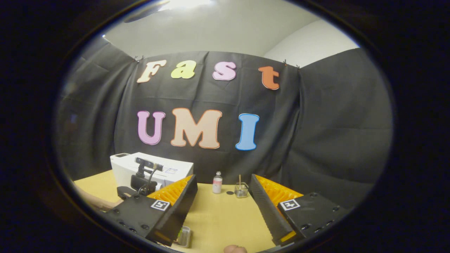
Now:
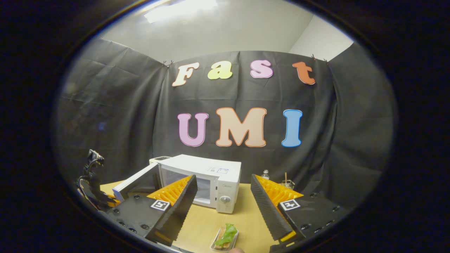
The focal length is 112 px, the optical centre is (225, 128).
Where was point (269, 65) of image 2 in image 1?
[234, 67]
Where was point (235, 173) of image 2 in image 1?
[184, 174]
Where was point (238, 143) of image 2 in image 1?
[192, 144]
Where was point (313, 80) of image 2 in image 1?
[277, 86]
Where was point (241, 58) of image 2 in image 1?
[208, 59]
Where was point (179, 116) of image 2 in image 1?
[139, 113]
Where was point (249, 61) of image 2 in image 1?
[214, 62]
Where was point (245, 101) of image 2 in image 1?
[202, 102]
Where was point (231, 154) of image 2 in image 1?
[185, 154]
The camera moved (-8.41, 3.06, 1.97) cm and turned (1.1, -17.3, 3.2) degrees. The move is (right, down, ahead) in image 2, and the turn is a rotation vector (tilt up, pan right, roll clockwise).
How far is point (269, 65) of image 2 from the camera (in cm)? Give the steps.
In image 1: (234, 67)
Lens distortion: too large to triangulate
Depth ≈ 75.0 cm
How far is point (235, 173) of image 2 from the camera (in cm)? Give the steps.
In image 1: (184, 174)
Lens distortion: too large to triangulate
Depth ≈ 45.1 cm
